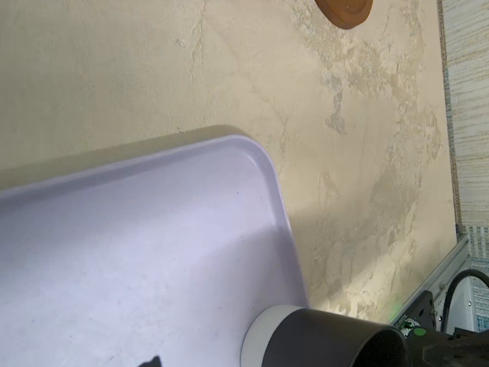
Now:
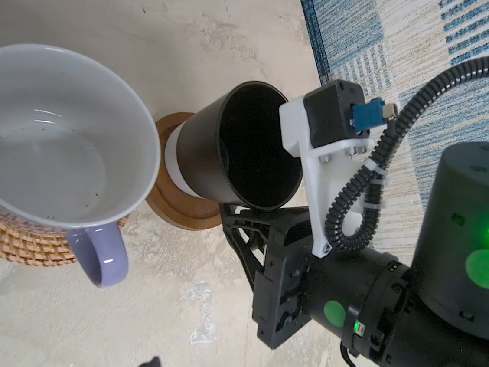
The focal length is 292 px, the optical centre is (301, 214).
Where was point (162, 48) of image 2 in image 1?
out of view
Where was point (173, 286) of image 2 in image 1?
[317, 66]
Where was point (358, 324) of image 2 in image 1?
moved
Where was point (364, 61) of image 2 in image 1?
out of view
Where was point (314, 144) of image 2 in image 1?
moved
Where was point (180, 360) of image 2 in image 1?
[319, 136]
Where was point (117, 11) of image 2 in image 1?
out of view
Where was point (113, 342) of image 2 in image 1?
[279, 86]
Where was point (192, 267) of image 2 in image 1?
[331, 58]
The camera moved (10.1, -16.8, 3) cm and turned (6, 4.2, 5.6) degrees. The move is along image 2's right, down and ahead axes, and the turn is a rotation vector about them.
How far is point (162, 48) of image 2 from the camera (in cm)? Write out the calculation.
In image 1: out of view, so can't triangulate
Depth ≈ 29.0 cm
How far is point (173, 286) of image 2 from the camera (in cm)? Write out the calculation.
In image 1: (317, 66)
Lens distortion: small, but non-square pixels can throw off triangulation
Depth ≈ 27.1 cm
